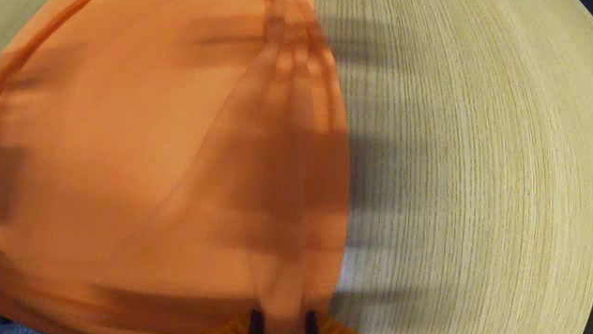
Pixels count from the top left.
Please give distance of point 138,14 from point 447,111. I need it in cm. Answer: Straight line: 20.8cm.
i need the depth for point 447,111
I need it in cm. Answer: It's roughly 15.4cm from the lens.
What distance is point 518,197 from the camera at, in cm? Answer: 14.1cm.
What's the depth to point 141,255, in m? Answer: Estimated at 0.121m.
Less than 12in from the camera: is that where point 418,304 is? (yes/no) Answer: Yes.
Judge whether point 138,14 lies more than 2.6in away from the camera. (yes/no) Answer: Yes.
